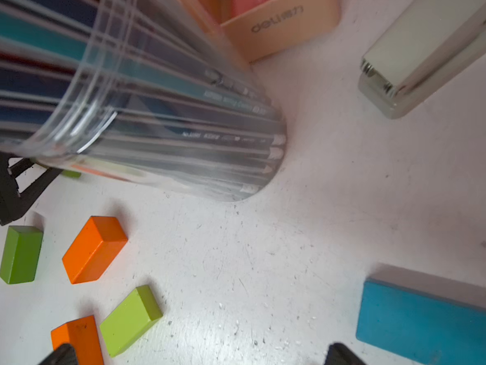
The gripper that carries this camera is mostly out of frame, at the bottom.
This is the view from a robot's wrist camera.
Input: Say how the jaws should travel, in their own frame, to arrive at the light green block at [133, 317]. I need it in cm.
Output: Move the gripper 6.2 centimeters to the left, 10.0 centimeters down and 10.6 centimeters forward.
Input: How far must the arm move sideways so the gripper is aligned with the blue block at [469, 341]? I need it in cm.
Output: My estimate is 11.9 centimeters to the right.
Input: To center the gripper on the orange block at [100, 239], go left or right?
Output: left
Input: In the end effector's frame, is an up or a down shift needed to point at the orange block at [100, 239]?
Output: To aim directly at the orange block at [100, 239], the end effector must shift, in its own frame, down.
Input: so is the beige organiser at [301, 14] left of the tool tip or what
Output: No.
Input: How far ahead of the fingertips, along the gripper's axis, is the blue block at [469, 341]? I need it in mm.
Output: About 24 millimeters.
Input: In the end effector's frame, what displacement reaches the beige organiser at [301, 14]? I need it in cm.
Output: The TCP reaches the beige organiser at [301, 14] after a tool-frame translation of 5.6 centimeters to the right, 10.7 centimeters up and 12.9 centimeters forward.
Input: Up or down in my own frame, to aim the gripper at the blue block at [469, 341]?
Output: For pointing at the blue block at [469, 341], the required vertical shift in the gripper frame is down.
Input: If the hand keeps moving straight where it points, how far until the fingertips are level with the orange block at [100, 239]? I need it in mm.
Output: 141 millimeters along the approach axis.
